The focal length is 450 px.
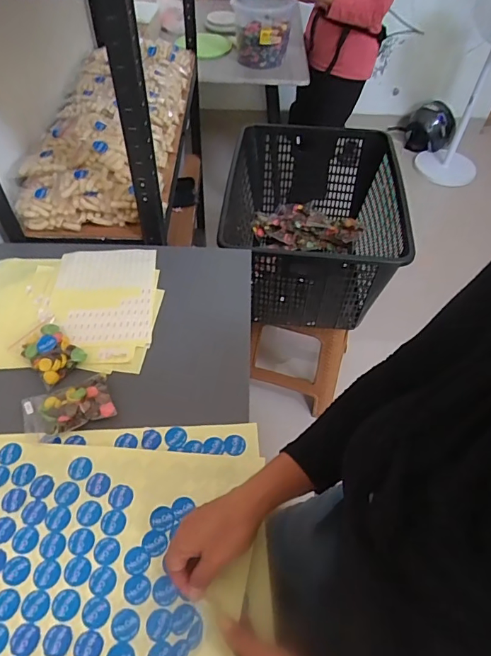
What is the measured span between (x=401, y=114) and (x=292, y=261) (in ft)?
6.380

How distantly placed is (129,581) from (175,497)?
9.6cm

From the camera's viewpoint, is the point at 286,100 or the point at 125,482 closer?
the point at 125,482

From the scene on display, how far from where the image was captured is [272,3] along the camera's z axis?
133.3cm

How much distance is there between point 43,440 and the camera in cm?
56.6

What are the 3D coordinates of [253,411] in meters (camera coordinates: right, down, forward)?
(0.024, 0.249, 1.333)

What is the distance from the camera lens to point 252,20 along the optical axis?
134.2 cm

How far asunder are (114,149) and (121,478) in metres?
0.621

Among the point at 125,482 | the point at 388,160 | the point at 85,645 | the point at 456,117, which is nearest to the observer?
the point at 85,645

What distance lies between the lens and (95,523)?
0.509 m

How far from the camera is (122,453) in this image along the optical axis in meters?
0.559

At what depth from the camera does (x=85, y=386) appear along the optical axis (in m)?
0.603

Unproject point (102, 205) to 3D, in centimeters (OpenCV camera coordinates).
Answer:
(-26.2, -22.5, 82.4)

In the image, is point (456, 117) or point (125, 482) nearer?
point (125, 482)

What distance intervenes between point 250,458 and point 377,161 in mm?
993

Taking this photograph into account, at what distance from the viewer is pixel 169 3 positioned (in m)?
1.493

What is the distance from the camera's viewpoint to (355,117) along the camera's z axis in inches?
85.99

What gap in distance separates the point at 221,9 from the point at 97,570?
1669mm

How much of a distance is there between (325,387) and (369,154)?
67.0 centimetres

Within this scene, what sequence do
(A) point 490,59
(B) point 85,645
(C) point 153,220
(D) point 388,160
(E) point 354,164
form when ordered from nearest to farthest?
(B) point 85,645
(C) point 153,220
(D) point 388,160
(E) point 354,164
(A) point 490,59

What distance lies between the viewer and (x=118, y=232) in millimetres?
839

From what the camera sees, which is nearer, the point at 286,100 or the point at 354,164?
the point at 354,164

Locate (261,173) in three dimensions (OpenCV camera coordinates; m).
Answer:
(0.045, -0.438, 1.273)
